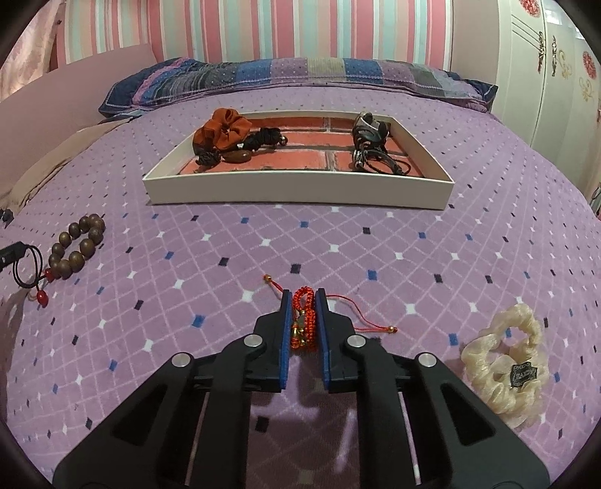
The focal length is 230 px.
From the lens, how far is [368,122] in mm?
352

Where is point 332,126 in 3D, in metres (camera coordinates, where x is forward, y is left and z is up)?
(0.382, -0.059, 0.202)

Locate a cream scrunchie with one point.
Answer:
[503,371]

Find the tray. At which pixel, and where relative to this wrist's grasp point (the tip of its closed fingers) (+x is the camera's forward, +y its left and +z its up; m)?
(301,193), offset (0.084, 0.000, 0.079)

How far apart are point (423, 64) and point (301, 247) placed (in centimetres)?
177.4

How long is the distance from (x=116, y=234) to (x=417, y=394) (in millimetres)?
281

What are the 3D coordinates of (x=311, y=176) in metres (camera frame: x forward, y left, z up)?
(0.200, -0.010, 0.055)

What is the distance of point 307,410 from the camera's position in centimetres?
9.2

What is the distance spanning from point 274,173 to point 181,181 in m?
0.097

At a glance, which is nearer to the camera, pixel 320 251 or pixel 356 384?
pixel 356 384

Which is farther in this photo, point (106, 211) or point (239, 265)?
point (106, 211)

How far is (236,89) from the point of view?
86.1 centimetres

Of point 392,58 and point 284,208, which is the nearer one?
point 284,208

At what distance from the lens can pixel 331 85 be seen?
2.715ft

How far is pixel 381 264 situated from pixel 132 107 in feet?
4.886

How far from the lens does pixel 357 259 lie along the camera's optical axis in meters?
0.167

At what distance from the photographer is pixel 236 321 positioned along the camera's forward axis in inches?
5.12

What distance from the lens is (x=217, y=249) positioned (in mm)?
176

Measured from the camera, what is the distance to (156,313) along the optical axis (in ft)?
0.429
